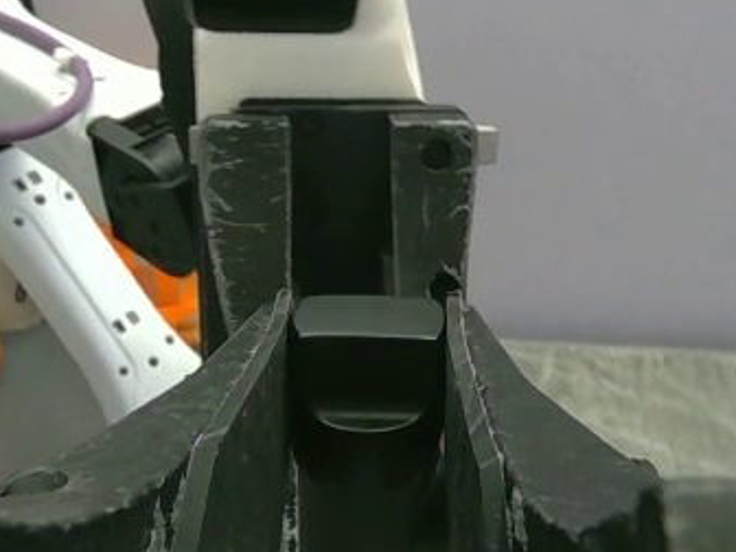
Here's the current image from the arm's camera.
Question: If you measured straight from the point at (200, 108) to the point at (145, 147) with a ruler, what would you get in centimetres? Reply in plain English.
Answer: Straight-line distance, the point at (200, 108) to the point at (145, 147): 13.5 centimeters.

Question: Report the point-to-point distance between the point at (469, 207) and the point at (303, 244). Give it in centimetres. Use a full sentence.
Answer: The segment joining the point at (469, 207) and the point at (303, 244) has a length of 4.2 centimeters.

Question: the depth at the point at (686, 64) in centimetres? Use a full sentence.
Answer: From where the picture was taken, the point at (686, 64) is about 64.3 centimeters away.

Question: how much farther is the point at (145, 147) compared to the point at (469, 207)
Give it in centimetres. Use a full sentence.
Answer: The point at (145, 147) is more remote from the camera than the point at (469, 207) by 14.4 centimeters.

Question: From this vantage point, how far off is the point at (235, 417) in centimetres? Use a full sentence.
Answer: Seen from the camera, the point at (235, 417) lies at a depth of 9.5 centimeters.

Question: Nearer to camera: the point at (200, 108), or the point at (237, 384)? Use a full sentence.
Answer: From the camera's viewpoint, the closer of the point at (200, 108) and the point at (237, 384) is the point at (237, 384).

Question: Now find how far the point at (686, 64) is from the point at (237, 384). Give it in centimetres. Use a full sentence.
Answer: The distance of the point at (237, 384) from the point at (686, 64) is about 62.2 centimeters.

